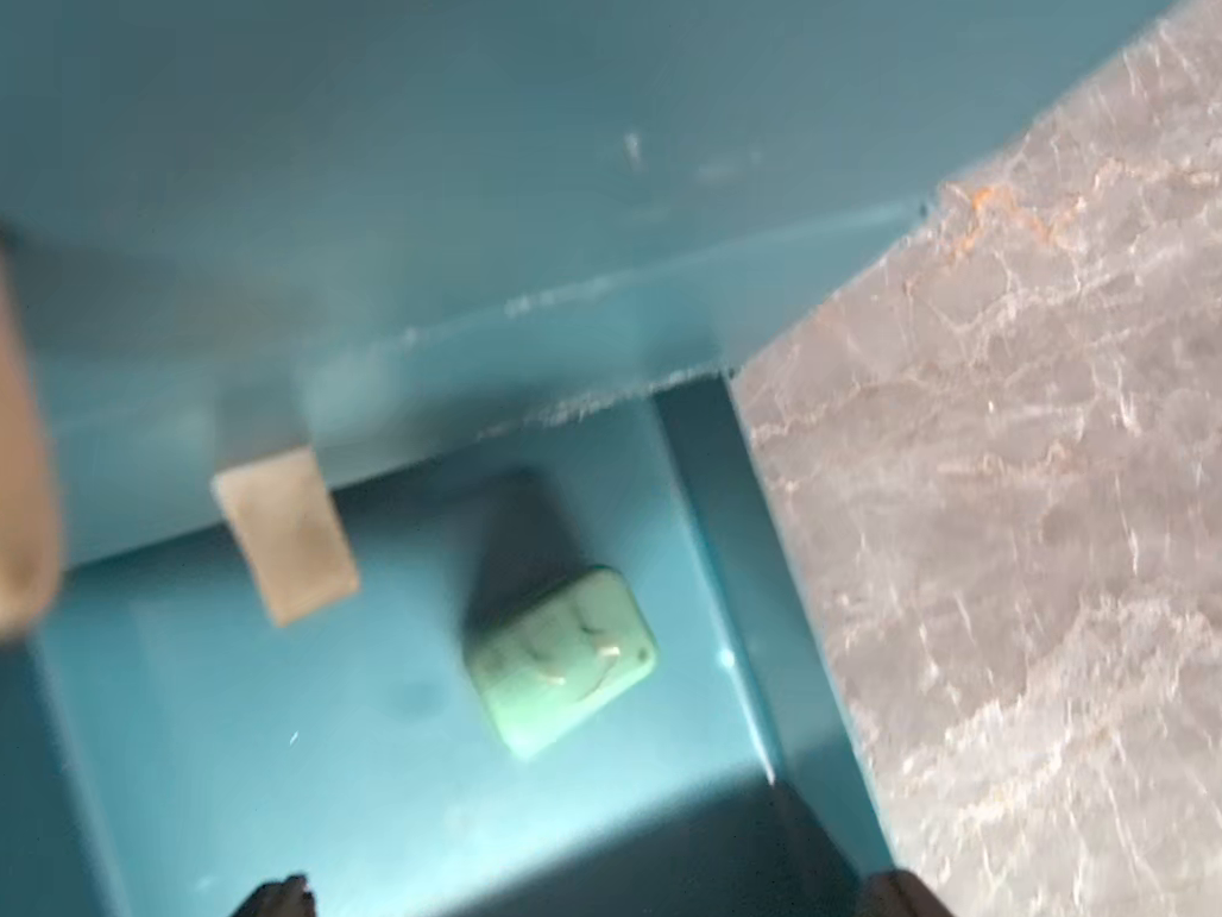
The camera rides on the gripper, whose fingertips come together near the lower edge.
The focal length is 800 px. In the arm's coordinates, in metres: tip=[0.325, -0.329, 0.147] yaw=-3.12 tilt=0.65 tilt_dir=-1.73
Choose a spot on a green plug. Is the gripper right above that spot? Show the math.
Green plug: at (564, 660)
Spot straight below the gripper: (535, 766)
Offset right in the picture ≈ 0.005 m
Offset up in the picture ≈ 0.022 m
Picture right, in the arm's axes = (cos(yaw), sin(yaw)) = (cos(-3.12), sin(-3.12)) = (-1.000, -0.022)
Picture up, in the arm's axes = (-sin(yaw), cos(yaw)) = (0.022, -1.000)
Move = offset right × picture right + offset up × picture up = 0.005 × (-1.000, -0.022) + 0.022 × (0.022, -1.000) = (-0.005, -0.022) m
New position = tip + move = (0.325, -0.329) + (-0.005, -0.022) = (0.320, -0.351) m
Length of the move = √((-0.005)² + (-0.022)²) = 0.023 m
Lined up (within 0.02 m)? 0.023 ≥ 0.02, so no
